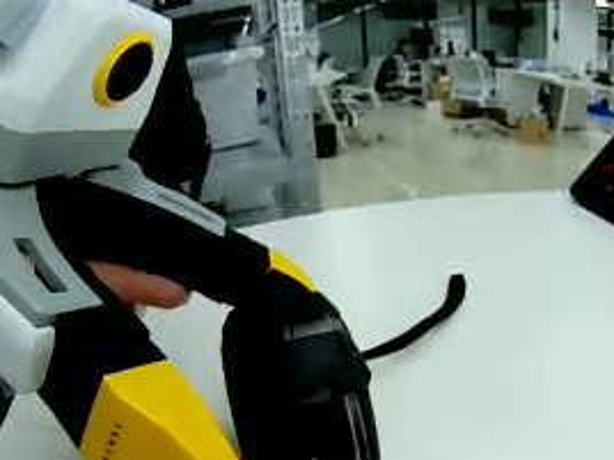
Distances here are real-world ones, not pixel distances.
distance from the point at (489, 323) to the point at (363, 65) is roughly 572.3 centimeters
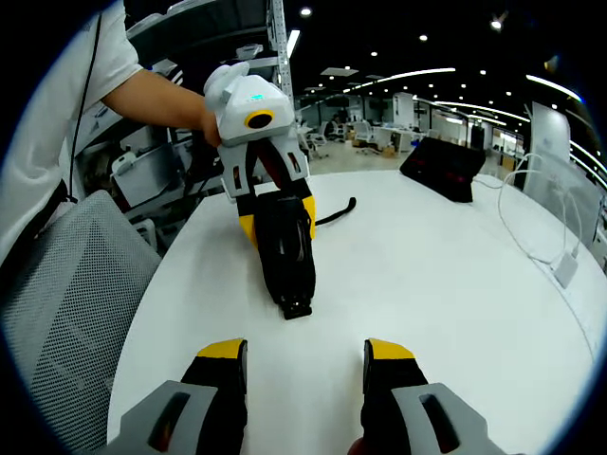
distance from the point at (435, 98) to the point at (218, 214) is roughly 634.8 centimeters
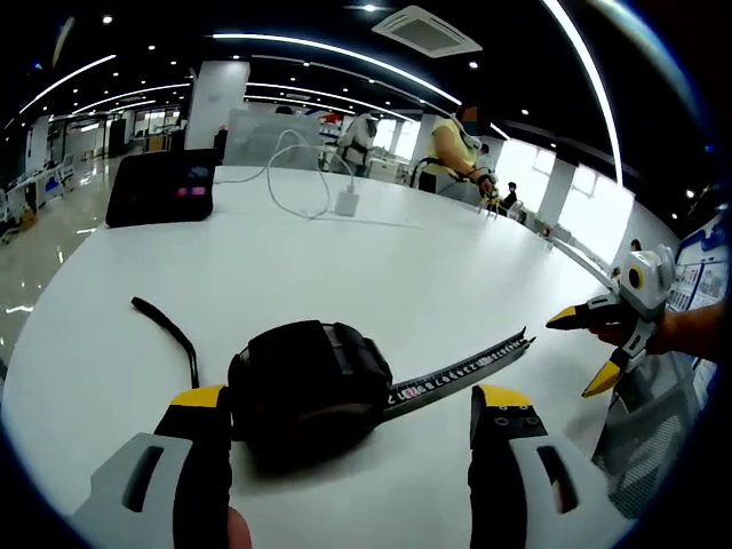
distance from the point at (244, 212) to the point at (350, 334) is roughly 42.9 centimeters
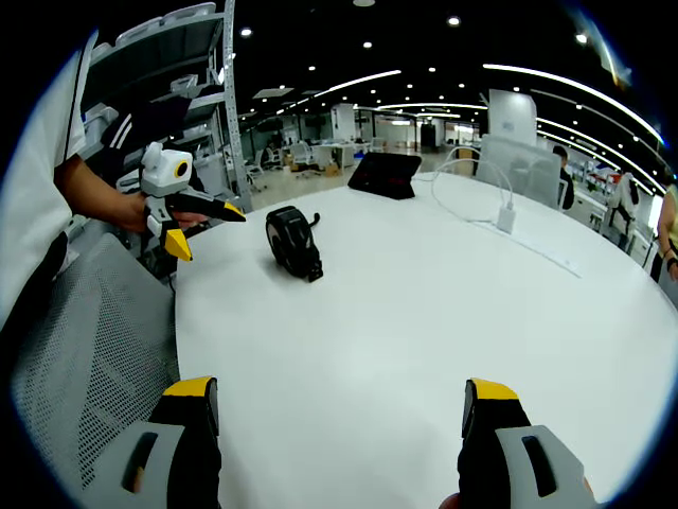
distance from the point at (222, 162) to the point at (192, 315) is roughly 119.8 centimeters
